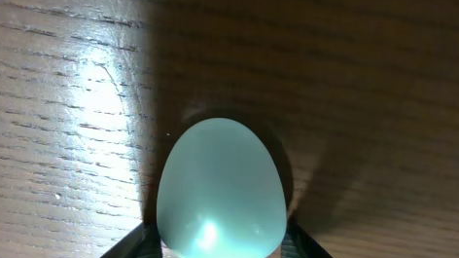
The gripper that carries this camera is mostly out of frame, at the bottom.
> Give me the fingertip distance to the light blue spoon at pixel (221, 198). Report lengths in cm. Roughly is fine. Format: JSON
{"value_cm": 3}
